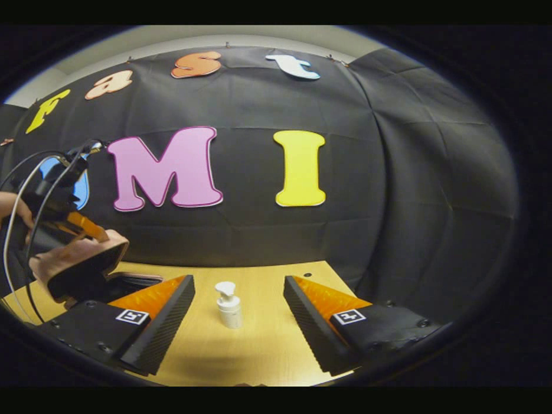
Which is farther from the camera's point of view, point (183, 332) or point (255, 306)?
point (255, 306)

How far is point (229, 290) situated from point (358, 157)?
60.8cm

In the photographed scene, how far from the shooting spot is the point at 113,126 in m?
0.338

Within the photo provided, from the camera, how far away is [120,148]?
0.368 m

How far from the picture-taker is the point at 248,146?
0.476m

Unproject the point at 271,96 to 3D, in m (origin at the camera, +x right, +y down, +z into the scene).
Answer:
(0.015, -0.392, 0.449)

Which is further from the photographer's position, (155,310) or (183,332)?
(183,332)

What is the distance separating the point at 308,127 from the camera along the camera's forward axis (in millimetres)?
500

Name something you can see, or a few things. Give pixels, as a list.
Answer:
- lid [85,262]

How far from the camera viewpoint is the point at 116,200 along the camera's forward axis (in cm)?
41.4

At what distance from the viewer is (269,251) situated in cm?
59.3

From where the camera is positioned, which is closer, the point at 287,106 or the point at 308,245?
the point at 287,106

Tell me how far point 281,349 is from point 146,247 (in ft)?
1.871

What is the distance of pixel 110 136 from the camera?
346 millimetres

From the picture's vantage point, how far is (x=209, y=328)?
28.6 centimetres

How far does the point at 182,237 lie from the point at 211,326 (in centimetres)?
33.6

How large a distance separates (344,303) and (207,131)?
1.696 feet

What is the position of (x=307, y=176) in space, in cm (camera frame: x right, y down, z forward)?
(10.0, -10.5, 54.1)
